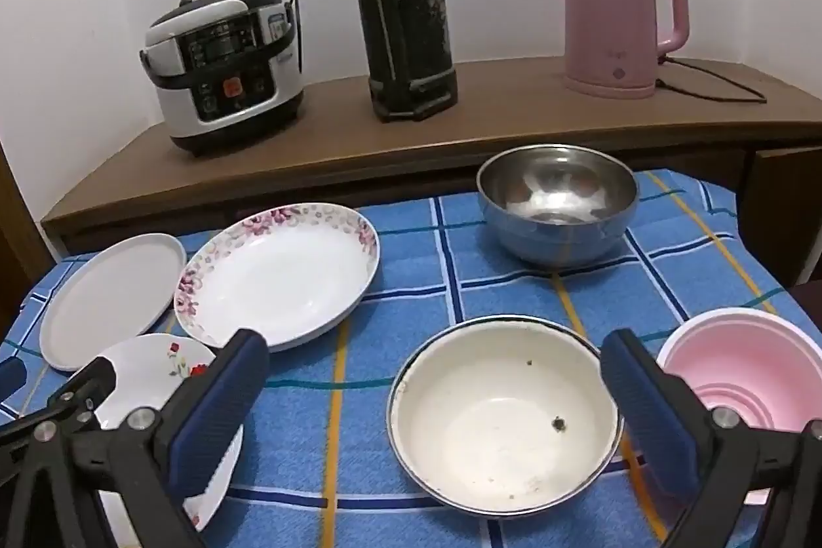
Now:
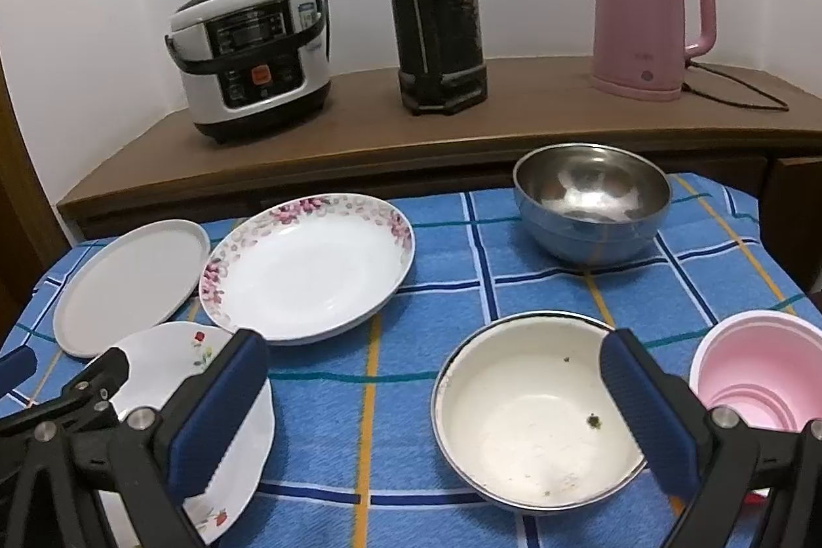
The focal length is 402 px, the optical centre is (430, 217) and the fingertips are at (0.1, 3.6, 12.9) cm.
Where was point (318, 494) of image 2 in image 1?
[287, 498]
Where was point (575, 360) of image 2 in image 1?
[538, 364]
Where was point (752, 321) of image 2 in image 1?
[721, 319]
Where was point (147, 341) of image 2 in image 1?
[128, 352]
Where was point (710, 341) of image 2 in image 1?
[676, 341]
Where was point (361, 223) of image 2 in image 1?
[330, 232]
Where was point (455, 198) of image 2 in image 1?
[424, 204]
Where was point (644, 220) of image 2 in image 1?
[610, 219]
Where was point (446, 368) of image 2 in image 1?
[402, 374]
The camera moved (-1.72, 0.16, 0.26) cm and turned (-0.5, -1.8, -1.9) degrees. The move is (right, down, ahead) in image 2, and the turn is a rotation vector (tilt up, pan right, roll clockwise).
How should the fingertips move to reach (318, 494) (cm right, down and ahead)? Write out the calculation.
Same point in image 1: (287, 498)
Lens distortion: too large to triangulate
Estimated depth ≈ 16.4 cm
Right of the camera ≈ -5.7 cm
Down from the camera ≈ 14.1 cm
From the fingertips = (right, down, depth) - fingertips = (-5.7, 14.1, 16.4) - (0.1, 3.6, 12.9) = (-5.8, 10.5, 3.5) cm
If I closed now, would that point be between the fingertips? no
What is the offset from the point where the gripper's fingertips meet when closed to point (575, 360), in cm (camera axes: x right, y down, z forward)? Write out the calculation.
Same point in image 1: (538, 364)
Lens distortion: too large to triangulate
Estimated depth ≈ 20.4 cm
Right of the camera ≈ 8.1 cm
Down from the camera ≈ 8.0 cm
From the fingertips = (right, down, depth) - fingertips = (8.1, 8.0, 20.4) - (0.1, 3.6, 12.9) = (8.0, 4.4, 7.5) cm
If I closed now, would that point be between the fingertips? no
